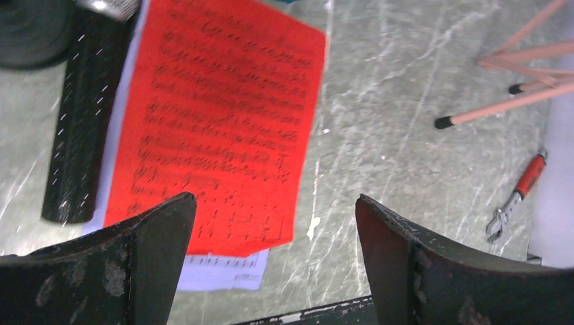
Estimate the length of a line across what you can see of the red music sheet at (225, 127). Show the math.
True span ~ 21.0 cm
Edge pixels: (126, 110), (307, 142)
Span in pixels = sqrt((307 - 126)**2 + (142 - 110)**2) = 184 px
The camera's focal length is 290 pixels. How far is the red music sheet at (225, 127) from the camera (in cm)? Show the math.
Depth = focal length * true span / span in pixels = 290 * 21.0 / 184 = 33.1 cm
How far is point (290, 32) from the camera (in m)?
0.355
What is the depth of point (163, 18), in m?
0.287
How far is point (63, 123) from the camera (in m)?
0.243
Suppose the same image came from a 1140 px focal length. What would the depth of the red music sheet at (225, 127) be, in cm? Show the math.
Depth = focal length * true span / span in pixels = 1140 * 21.0 / 184 = 130.1 cm
